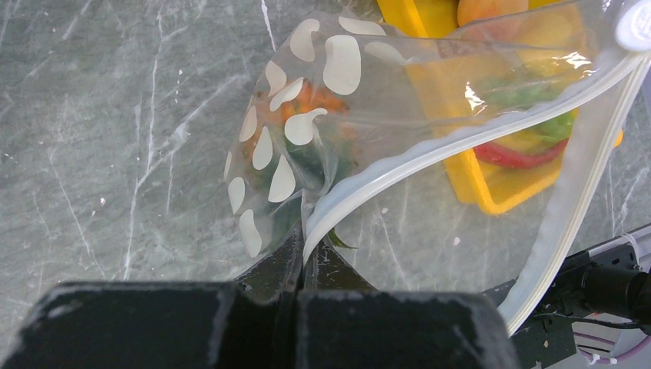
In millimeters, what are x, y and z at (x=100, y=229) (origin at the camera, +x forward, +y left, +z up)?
(301, 206, -39)

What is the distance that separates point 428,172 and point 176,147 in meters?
0.287

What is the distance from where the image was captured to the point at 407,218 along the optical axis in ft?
1.296

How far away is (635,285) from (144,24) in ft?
2.077

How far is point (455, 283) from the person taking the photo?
0.409m

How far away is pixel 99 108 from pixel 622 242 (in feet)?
2.341

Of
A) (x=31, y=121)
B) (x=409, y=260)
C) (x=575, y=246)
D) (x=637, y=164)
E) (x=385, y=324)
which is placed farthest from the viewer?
(x=637, y=164)

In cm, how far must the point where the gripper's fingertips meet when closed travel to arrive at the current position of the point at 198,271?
22.0

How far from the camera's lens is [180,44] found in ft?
1.091

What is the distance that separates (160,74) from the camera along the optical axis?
32.5cm

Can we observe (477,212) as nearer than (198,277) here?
No

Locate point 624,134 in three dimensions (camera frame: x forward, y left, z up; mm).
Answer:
(526, -482, 83)

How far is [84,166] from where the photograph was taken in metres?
0.300

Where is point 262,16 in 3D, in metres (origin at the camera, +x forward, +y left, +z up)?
(0.360, 0.068, 0.186)

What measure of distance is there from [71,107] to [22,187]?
0.266 ft

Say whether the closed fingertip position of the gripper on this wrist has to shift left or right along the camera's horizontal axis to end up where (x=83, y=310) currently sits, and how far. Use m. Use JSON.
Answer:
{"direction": "left", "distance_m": 0.018}

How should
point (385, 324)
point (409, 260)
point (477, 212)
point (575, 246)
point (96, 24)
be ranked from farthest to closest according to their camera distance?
point (575, 246), point (477, 212), point (409, 260), point (96, 24), point (385, 324)

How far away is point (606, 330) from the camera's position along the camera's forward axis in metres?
0.474

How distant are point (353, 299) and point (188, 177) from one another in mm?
324

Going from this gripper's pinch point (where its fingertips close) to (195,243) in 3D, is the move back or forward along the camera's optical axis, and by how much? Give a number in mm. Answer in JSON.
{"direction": "forward", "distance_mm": 174}

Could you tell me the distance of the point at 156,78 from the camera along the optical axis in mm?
324

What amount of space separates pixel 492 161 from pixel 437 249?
132 mm

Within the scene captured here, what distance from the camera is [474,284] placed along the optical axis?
417 millimetres

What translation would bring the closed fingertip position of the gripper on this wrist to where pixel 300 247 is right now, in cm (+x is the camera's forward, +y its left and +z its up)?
(-4.2, 0.2, -0.2)

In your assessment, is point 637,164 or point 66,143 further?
point 637,164

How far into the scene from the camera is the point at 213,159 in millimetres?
335

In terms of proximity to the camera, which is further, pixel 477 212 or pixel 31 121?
pixel 477 212
